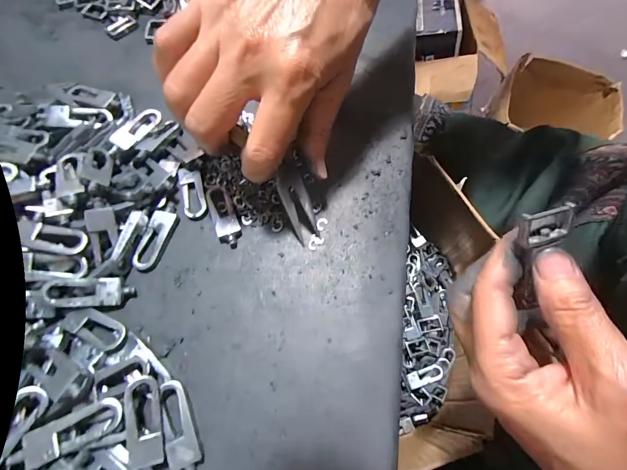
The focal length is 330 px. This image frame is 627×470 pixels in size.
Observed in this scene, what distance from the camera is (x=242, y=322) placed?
0.187 m

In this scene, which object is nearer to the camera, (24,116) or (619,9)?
(24,116)

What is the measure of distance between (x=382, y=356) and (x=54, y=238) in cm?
19.4

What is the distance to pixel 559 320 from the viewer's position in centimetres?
13.9

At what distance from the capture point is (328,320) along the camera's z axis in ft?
0.615

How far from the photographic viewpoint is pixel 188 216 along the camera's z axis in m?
0.213

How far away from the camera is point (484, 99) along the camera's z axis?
4.150 feet

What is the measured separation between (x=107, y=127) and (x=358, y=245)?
18.7 centimetres

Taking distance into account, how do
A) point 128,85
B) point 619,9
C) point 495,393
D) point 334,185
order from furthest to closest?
point 619,9, point 128,85, point 334,185, point 495,393

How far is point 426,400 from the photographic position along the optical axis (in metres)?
0.350

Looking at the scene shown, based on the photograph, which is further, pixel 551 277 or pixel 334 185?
pixel 334 185

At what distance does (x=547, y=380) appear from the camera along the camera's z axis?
139mm

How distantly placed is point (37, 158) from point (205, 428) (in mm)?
188

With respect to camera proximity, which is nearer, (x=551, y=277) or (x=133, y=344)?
(x=551, y=277)

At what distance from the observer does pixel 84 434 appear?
0.505 feet

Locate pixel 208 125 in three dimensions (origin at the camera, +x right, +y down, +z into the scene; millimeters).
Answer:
(-51, -53, 162)

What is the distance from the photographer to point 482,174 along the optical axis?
376mm

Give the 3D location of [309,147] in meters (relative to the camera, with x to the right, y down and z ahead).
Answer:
(-0.002, -0.051, 0.192)

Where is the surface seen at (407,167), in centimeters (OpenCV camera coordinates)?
(6.5, -4.6, 23.0)

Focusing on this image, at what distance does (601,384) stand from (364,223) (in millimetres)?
131

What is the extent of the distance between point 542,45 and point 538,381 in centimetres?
212.2

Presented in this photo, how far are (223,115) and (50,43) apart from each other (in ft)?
0.836

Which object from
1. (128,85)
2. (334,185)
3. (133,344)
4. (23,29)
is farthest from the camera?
(23,29)
